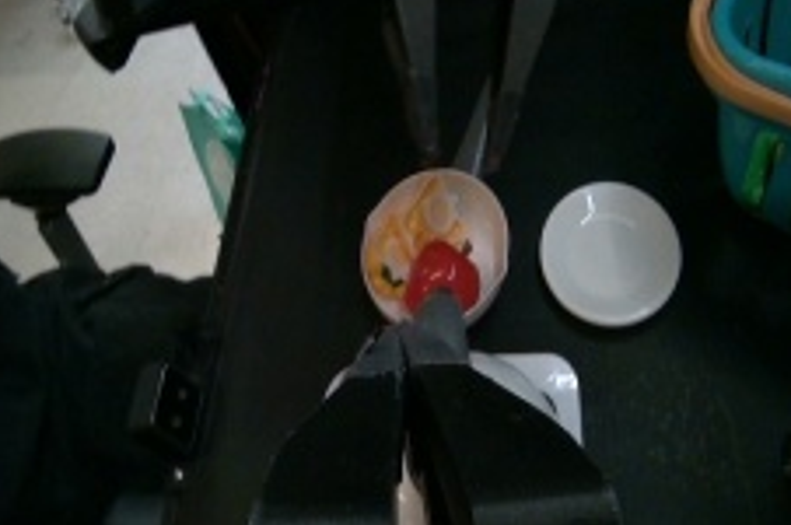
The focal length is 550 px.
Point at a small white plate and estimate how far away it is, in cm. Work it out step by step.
Location: (610, 253)
Opposite edges: (561, 302), (655, 208)
Size in pixels = √((655 - 561)² + (302 - 208)²) = 133 px
Actual size ≈ 9.6 cm
Distance from the camera = focal length · actual size / size in pixels = 550 · 9.6 / 133 = 39.7 cm
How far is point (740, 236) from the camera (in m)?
0.41
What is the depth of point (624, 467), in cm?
36.2
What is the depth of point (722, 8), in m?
0.34
